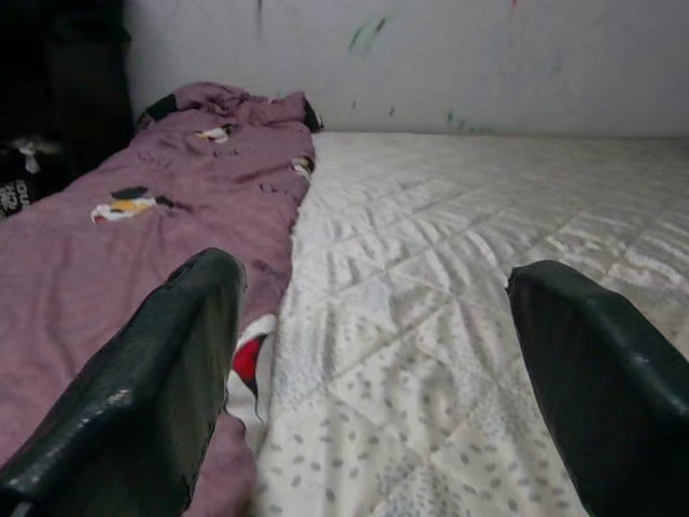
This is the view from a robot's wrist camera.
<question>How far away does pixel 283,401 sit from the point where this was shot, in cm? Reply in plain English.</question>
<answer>34 centimetres or so.</answer>
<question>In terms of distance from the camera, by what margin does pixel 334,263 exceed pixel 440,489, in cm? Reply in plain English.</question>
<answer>It's 28 centimetres farther away.</answer>
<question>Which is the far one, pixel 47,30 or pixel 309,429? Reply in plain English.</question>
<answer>It would be pixel 47,30.</answer>
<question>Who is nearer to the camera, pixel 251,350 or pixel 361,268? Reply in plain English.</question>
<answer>That's pixel 251,350.</answer>
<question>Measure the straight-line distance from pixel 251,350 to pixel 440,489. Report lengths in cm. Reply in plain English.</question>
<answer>My estimate is 17 centimetres.</answer>
